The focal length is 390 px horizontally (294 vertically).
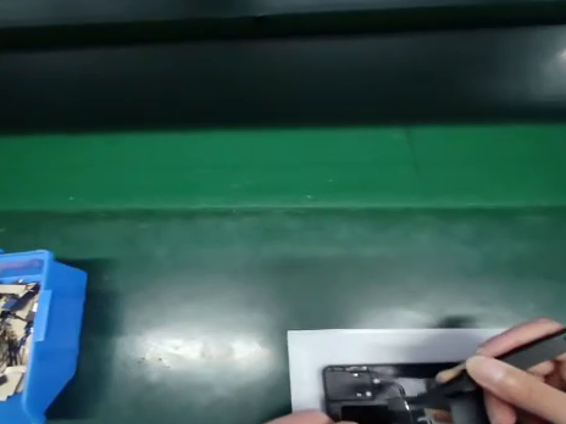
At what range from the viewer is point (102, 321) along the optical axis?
29.0 cm

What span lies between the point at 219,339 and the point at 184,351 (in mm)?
27

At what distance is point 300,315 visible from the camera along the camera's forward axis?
290mm

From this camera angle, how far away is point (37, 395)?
217mm

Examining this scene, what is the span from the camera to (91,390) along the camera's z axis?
10.64 inches

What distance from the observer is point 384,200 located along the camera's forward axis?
1.109 feet

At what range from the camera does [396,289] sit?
0.984ft

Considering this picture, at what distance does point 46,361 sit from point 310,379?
16.6 centimetres

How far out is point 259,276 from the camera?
305 mm

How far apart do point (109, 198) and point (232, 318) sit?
7.09 inches

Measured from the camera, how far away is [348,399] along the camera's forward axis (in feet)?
0.861

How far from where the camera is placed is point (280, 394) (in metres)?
0.268

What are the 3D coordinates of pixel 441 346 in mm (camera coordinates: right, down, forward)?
(105, 119, 279)

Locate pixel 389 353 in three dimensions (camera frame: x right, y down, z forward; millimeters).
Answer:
(70, 126, 276)

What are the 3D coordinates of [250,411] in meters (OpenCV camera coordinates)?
(-0.023, 0.172, 0.261)
